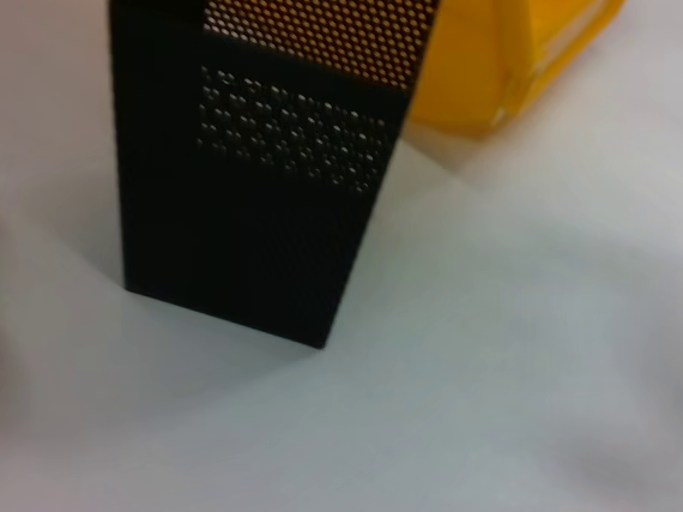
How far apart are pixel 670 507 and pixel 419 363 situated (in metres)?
0.09

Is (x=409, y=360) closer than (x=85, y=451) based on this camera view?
No

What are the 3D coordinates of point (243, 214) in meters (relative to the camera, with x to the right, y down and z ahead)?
(-0.028, -0.012, 0.206)

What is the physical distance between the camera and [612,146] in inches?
13.89

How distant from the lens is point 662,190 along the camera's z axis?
1.118 feet

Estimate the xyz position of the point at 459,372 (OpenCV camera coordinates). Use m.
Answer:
(0.041, 0.041, 0.258)

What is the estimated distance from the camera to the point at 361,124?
0.17 meters

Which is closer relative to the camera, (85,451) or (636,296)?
(85,451)

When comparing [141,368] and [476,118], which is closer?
[141,368]

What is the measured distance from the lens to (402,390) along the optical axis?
0.817 feet

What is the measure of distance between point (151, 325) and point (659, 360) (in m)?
0.19

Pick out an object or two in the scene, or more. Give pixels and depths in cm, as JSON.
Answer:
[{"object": "yellow can", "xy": [519, 49], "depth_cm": 27.4}, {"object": "holder", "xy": [269, 181], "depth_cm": 19.5}]

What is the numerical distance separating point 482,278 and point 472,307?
0.050 feet

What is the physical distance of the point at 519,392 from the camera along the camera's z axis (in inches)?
10.18

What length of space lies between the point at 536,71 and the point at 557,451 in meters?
0.14

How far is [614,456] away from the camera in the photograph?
0.25 metres

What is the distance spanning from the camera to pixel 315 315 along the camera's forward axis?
0.776ft

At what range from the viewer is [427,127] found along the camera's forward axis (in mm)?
336
